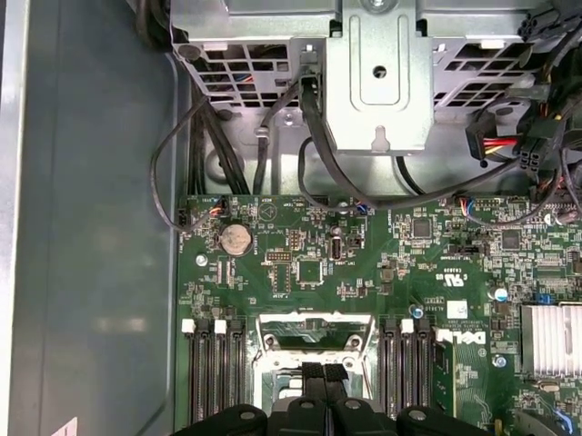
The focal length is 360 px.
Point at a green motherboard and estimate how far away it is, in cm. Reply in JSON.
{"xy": [409, 297], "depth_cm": 23.5}
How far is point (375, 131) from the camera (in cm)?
16.0
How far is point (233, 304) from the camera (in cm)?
23.9
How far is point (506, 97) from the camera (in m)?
0.22
